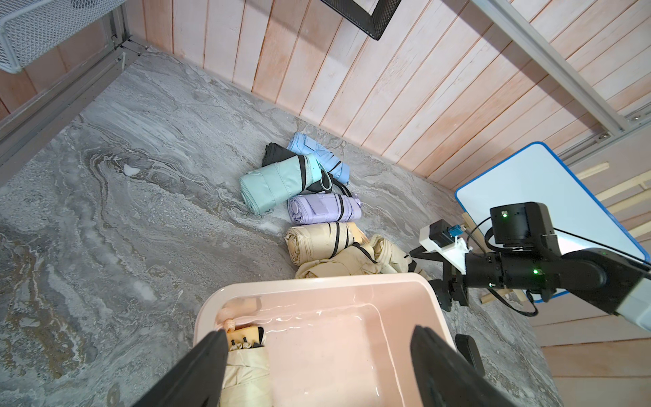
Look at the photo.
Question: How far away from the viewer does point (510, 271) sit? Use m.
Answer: approx. 0.336 metres

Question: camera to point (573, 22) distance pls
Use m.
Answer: approx. 0.455 metres

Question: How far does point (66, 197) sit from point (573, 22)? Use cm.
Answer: approx. 91.7 centimetres

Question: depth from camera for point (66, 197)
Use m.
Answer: approx. 0.298 metres

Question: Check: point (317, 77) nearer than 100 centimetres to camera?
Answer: yes

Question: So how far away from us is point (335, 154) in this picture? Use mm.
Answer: approx. 594 millimetres

